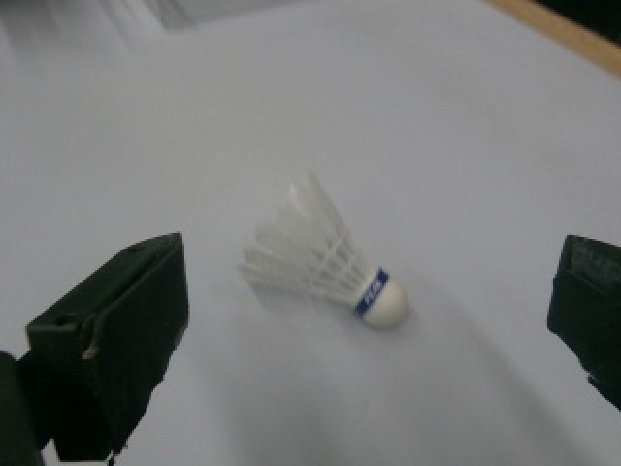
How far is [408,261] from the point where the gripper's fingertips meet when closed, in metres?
0.14

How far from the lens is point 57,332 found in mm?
61

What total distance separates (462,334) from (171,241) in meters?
0.17

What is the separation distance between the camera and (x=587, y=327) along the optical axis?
7.3 centimetres

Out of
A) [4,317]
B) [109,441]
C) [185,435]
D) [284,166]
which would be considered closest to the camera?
[109,441]

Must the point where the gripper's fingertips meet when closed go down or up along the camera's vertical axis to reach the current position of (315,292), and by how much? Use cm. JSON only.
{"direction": "down", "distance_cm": 2.2}

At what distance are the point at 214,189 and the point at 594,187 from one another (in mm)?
256

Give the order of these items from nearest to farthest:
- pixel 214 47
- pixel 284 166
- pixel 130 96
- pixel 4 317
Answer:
pixel 4 317, pixel 284 166, pixel 130 96, pixel 214 47

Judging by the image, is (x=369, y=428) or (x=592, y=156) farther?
(x=592, y=156)

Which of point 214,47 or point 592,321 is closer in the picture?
point 592,321

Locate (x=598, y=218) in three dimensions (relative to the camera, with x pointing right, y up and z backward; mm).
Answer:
(185, 9, -263)

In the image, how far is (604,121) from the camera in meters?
0.32

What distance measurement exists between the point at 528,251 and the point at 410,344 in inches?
3.88

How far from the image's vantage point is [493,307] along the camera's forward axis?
223mm

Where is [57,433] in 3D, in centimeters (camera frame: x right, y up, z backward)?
(-3.9, -3.1, -6.7)

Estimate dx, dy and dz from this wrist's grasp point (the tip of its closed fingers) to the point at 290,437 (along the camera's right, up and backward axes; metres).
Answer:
(-0.022, -0.083, -0.073)

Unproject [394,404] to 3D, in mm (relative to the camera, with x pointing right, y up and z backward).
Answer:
(39, -79, -193)

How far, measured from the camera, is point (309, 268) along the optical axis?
7.63 inches

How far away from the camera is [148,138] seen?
0.989 ft

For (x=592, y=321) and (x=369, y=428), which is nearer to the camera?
(x=592, y=321)

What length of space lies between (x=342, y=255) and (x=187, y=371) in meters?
0.09

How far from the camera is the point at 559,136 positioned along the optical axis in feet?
1.02

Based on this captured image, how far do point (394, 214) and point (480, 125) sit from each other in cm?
11.8

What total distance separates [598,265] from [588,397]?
0.17m

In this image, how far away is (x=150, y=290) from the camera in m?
0.08

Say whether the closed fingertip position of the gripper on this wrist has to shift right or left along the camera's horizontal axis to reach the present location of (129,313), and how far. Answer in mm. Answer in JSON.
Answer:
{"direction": "left", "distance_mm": 43}

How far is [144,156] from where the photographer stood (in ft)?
0.95
